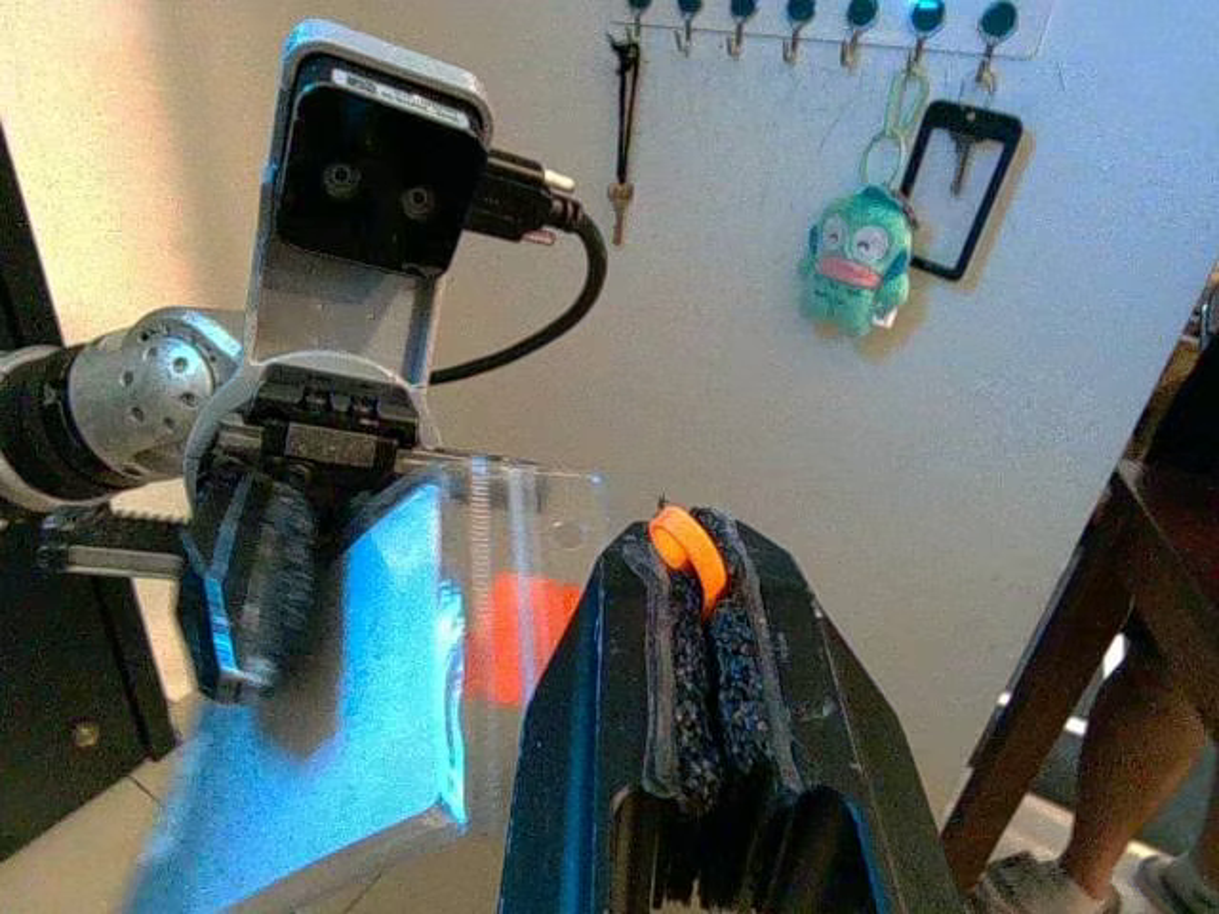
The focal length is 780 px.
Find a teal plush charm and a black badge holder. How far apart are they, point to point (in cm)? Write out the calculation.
Teal plush charm: pixel (858, 265), depth ~ 52.9 cm
Black badge holder: pixel (972, 128), depth ~ 47.6 cm
Gap in the image plane ~ 9.0 cm
Depth gap = 52.9 - 47.6 = 5.3 cm
Distance = sqrt(gap in the image plane**2 + depth gap**2) = sqrt(9.0**2 + 5.3**2) = 10.4 cm
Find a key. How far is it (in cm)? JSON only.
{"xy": [619, 191], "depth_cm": 61.7}
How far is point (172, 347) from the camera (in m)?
0.24
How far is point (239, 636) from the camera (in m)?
0.13
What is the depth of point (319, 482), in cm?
16.1
